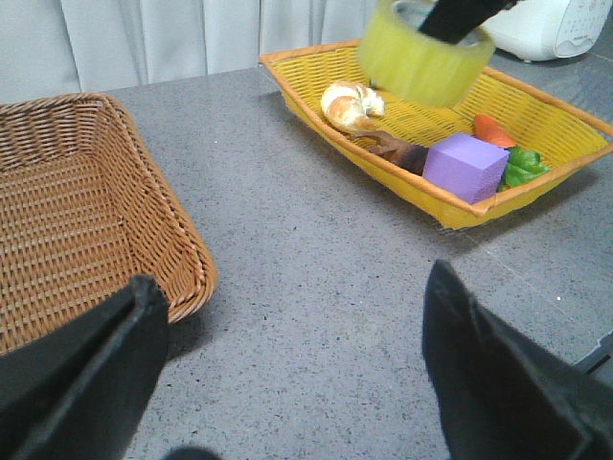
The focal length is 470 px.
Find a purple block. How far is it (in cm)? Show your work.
Position in the image: (465, 166)
Endpoints: (428, 152), (499, 181)
Apparent size = √((499 - 428)² + (181 - 152)²) = 77 px
Physical size ≈ 8.1 cm
Depth = focal length · physical size / apparent size = 470 · 8.1 / 77 = 49.4 cm
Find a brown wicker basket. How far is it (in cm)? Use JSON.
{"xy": [78, 212], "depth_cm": 45.4}
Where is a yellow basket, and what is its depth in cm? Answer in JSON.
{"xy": [383, 168], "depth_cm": 47.3}
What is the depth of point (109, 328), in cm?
8.6
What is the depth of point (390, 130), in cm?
63.9
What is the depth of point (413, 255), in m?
0.458
